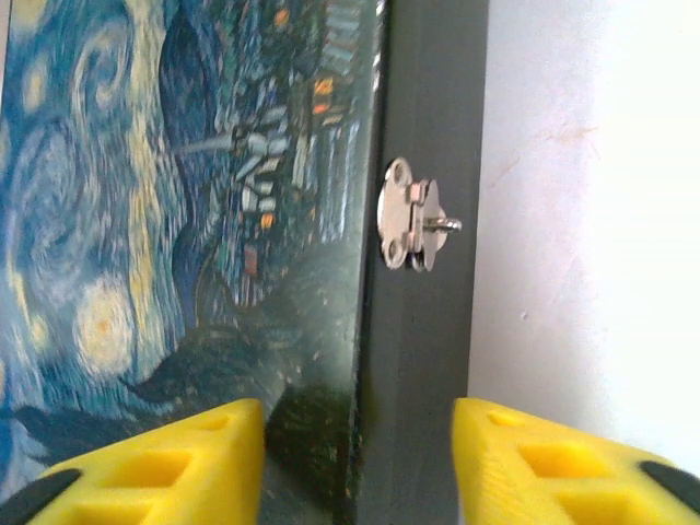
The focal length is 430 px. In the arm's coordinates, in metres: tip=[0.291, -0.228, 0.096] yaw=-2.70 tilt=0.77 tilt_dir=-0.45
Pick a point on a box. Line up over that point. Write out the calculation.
Box: pixel (164, 219)
Spot straight below the gripper: (358, 419)
Error right in the picture ≈ -0.048 m
Error up in the picture ≈ 0.047 m
Picture right, in the arm's axes = (cos(yaw), sin(yaw)) = (cos(-2.70), sin(-2.70)) = (-0.904, -0.427)
Picture up, in the arm's axes = (-sin(yaw), cos(yaw)) = (0.427, -0.904)
Move = error right * picture right + error up * picture up = -0.048 * (-0.904, -0.427) + 0.047 * (0.427, -0.904) = (0.063, -0.022) m
Target = tip + move = (0.291, -0.228) + (0.063, -0.022) = (0.354, -0.250) m
Distance to move = sqrt(0.063^2 + (-0.022)^2) = 0.067 m
Already lined up (within 0.02 m)? 0.067 >= 0.02, so no
